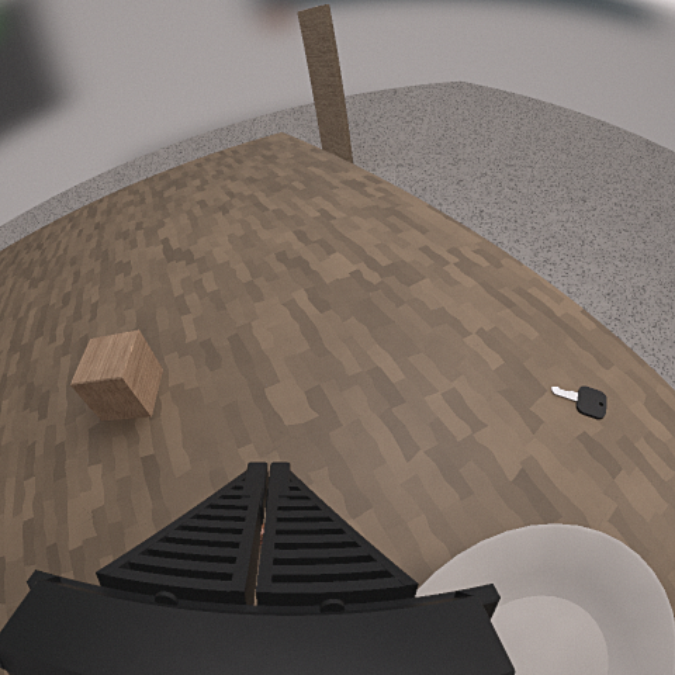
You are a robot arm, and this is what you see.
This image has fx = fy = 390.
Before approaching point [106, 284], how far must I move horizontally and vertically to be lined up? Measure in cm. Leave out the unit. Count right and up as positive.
(-24.8, 5.5)
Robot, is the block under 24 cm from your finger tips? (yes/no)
yes
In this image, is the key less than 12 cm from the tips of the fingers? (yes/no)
no
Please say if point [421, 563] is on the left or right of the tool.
right
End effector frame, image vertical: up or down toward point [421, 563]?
down
